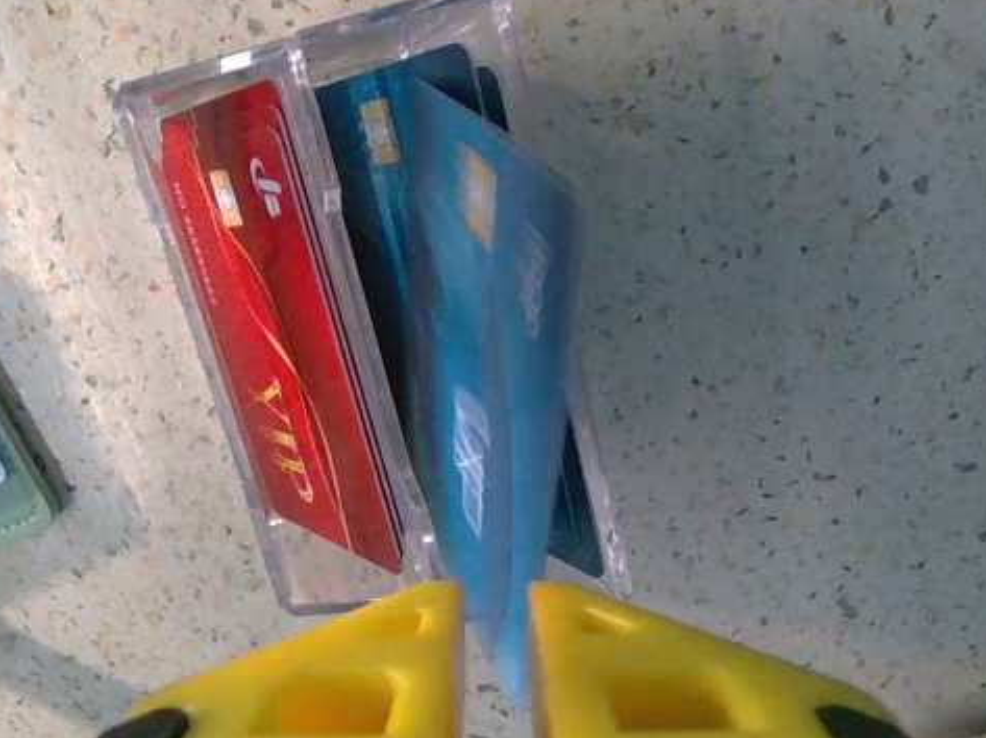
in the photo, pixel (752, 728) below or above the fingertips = Below
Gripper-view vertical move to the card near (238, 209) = Up
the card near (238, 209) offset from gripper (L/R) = Left 47 millimeters
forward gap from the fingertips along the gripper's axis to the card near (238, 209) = 75 millimeters
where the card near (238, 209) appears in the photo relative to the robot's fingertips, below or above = Above
